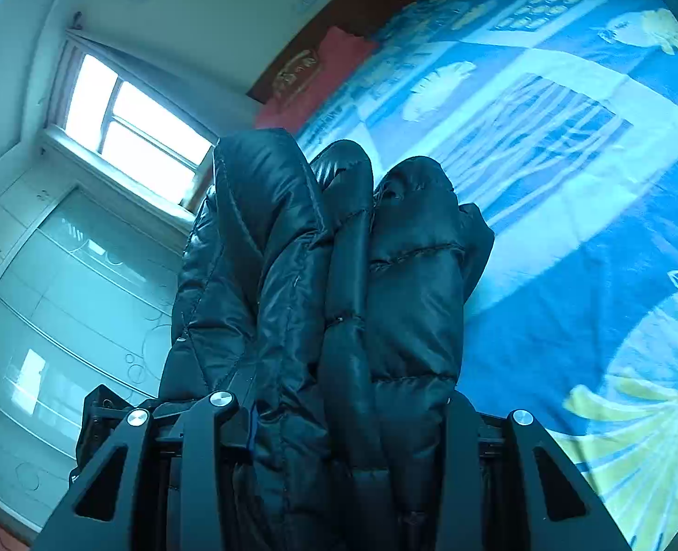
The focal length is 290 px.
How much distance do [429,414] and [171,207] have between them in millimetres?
2510

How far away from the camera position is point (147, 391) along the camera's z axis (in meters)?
1.67

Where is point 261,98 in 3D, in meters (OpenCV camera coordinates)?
(-0.482, -1.111, 1.505)

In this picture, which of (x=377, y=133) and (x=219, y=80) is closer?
(x=377, y=133)

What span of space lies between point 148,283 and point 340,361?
261.2 cm

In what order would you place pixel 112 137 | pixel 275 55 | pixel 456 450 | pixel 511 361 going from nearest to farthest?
pixel 456 450
pixel 511 361
pixel 275 55
pixel 112 137

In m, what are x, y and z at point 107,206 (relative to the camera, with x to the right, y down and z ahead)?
(-2.144, -0.645, 1.968)

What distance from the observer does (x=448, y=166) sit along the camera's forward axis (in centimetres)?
22.4

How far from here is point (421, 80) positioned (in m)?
0.37

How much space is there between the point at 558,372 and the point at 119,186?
2716 millimetres

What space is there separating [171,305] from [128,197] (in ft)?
3.37

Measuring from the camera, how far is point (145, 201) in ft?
6.35

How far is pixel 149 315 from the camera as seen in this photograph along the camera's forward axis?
1.98 m

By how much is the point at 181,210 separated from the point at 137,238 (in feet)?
2.00

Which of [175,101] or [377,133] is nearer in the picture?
[377,133]

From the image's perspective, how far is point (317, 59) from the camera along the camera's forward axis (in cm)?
112.0

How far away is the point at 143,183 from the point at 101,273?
2.871ft

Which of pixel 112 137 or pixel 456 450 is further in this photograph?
pixel 112 137

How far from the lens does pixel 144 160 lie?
1921mm

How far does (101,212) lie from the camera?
1.99m

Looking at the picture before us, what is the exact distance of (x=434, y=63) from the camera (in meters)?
0.37

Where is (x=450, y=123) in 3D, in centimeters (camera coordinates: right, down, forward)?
(11.6, -15.6, 25.1)

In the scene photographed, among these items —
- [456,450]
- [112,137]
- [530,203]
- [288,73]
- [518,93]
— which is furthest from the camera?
[112,137]
